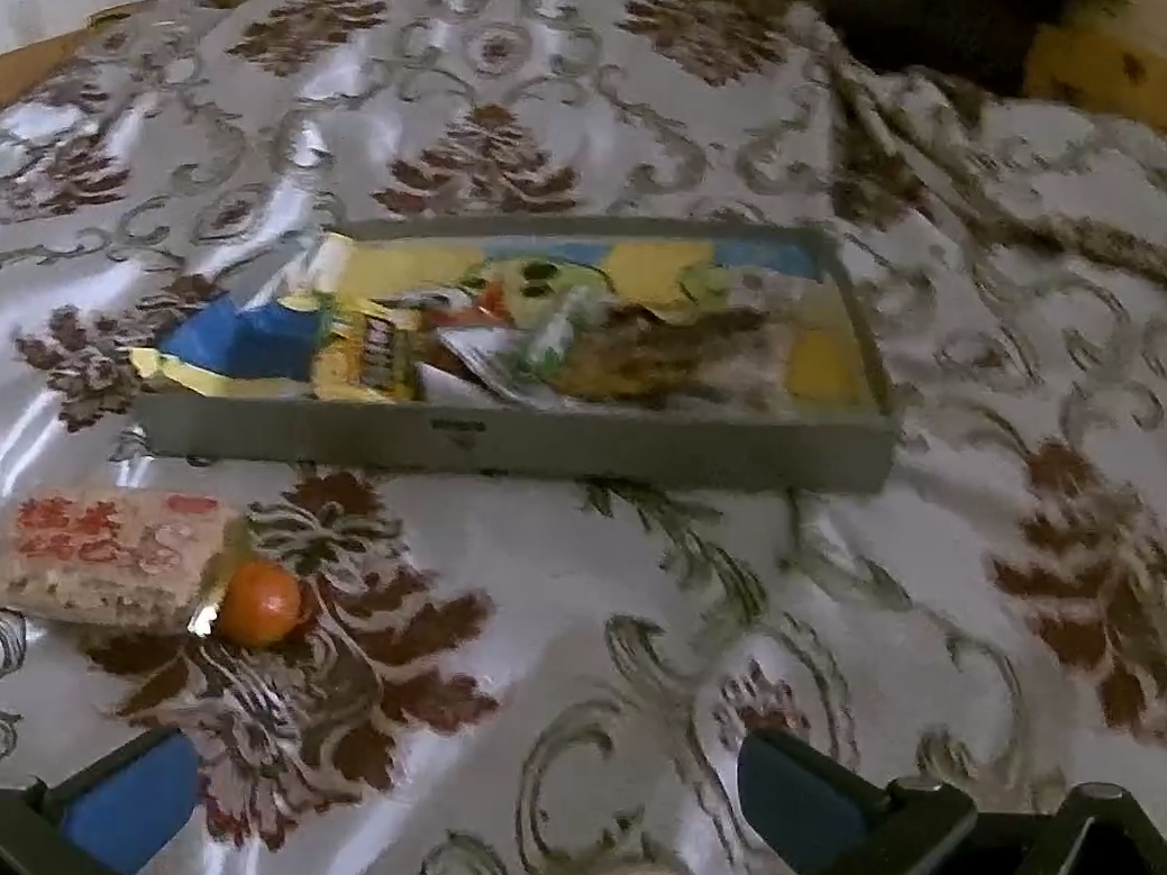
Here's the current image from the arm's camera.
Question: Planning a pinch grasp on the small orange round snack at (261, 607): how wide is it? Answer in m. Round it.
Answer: 0.03 m

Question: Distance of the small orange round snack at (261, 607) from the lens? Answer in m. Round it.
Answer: 0.30 m

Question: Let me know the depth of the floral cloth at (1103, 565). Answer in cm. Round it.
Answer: 27 cm

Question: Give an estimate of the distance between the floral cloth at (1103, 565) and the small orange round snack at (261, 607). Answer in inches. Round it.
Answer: 13 in

